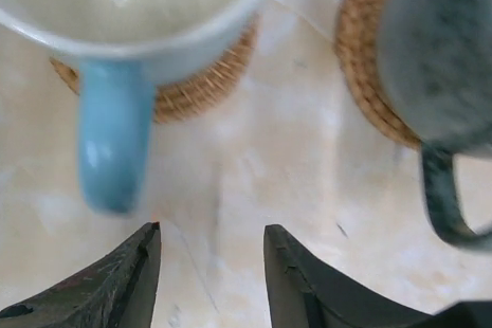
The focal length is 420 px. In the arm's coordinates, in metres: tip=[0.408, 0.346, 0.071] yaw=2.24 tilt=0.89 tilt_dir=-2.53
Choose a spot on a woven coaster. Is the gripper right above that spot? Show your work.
Woven coaster: at (361, 11)
Going straight down, the gripper lands at: (207, 222)
Offset right in the image: about 0.072 m
Offset up in the image: about 0.100 m
Image right, in the arm's axes = (cos(yaw), sin(yaw)) = (cos(2.24), sin(2.24)) = (-0.620, 0.784)
Image up, in the arm's axes = (-sin(yaw), cos(yaw)) = (-0.784, -0.620)
Move = offset right * image right + offset up * image up = 0.072 * (-0.620, 0.784) + 0.100 * (-0.784, -0.620) = (-0.123, -0.006) m
New position = tip + move = (0.408, 0.346) + (-0.123, -0.006) = (0.285, 0.340) m
Length of the move = sqrt((-0.123)^2 + (-0.006)^2) = 0.123 m
Lined up (within 0.02 m)? 0.123 >= 0.02, so no
